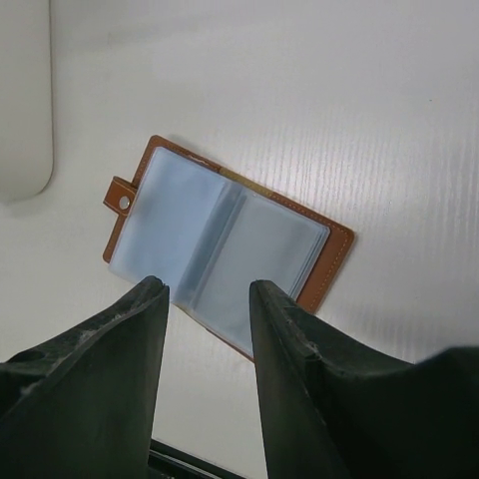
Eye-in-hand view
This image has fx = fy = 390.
**Question:** If I push the brown cover located at (339, 241) from its right side, will it move away from the centre or toward the centre of the photo?
**Answer:** toward the centre

**Question:** Would the centre of the photo get closer to the brown cover located at (339, 241) if the brown cover located at (339, 241) were nudged slightly leftward?
**Answer:** yes

